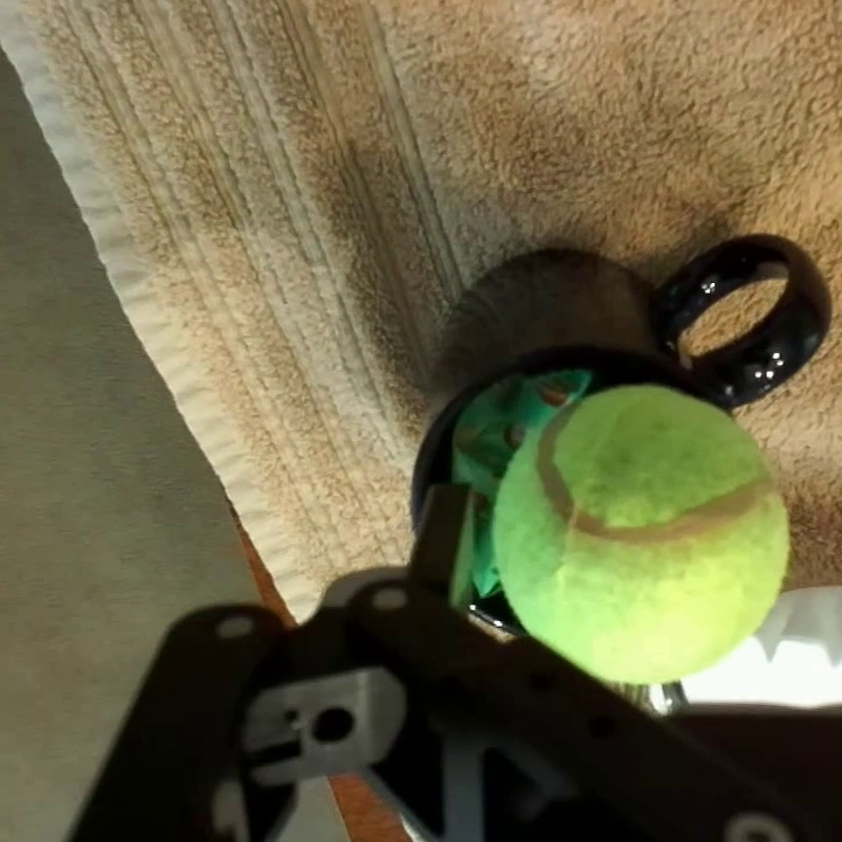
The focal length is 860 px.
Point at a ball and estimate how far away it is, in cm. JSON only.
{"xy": [644, 584], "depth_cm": 15.8}
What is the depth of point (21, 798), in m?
1.423
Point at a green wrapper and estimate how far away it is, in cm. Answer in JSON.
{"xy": [485, 450], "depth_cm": 21.3}
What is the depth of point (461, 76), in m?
0.248
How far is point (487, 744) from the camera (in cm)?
9.0
